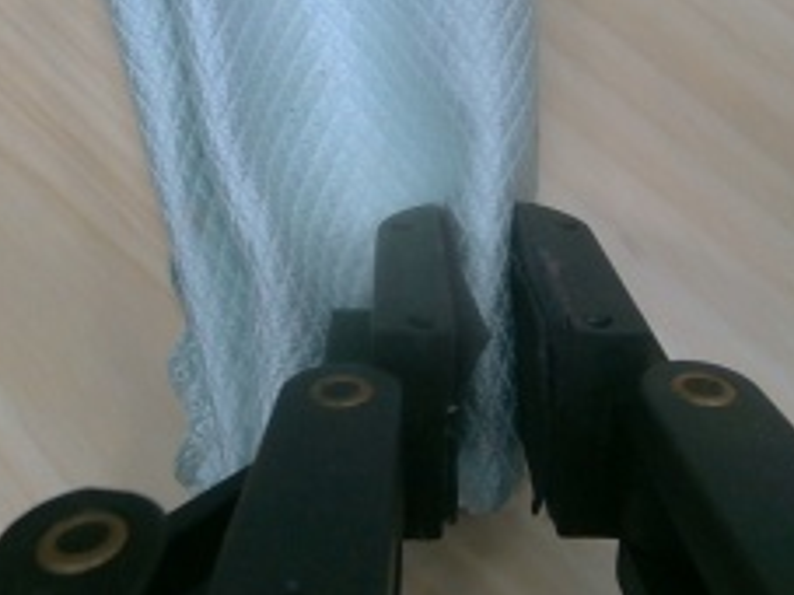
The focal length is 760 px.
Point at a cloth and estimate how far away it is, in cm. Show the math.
Pixel: (330, 22)
Endpoints: (148, 155), (533, 155)
Apparent span = 533 − 148 = 385 px
True span ≈ 5.3 cm
Distance = focal length × true span / apparent span = 760 × 5.3 / 385 = 10.5 cm
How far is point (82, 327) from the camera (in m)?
0.120
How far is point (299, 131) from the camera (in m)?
0.106
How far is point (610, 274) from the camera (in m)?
0.083
